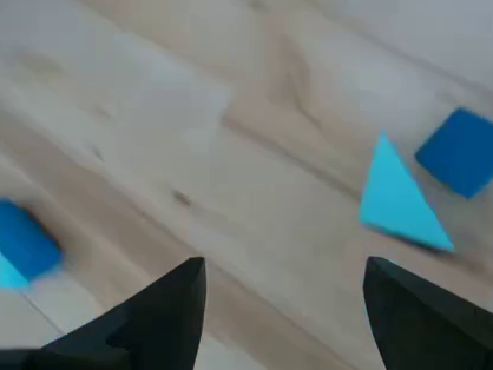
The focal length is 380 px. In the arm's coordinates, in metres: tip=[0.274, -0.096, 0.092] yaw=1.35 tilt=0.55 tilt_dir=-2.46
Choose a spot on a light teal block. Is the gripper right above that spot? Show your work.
Light teal block: at (394, 209)
Going straight down, the gripper lands at: (357, 239)
Offset right in the image ≈ 0.021 m
Offset up in the image ≈ 0.017 m
Image right, in the arm's axes = (cos(yaw), sin(yaw)) = (cos(1.35), sin(1.35)) = (0.219, 0.976)
Image up, in the arm's axes = (-sin(yaw), cos(yaw)) = (-0.976, 0.219)
Move = offset right × image right + offset up × image up = 0.021 × (0.219, 0.976) + 0.017 × (-0.976, 0.219) = (-0.012, 0.024) m
Target = tip + move = (0.274, -0.096) + (-0.012, 0.024) = (0.262, -0.072) m
Distance to move = √((-0.012)² + 0.024²) = 0.027 m
Lined up (within 0.02 m)? 0.027 ≥ 0.02, so no
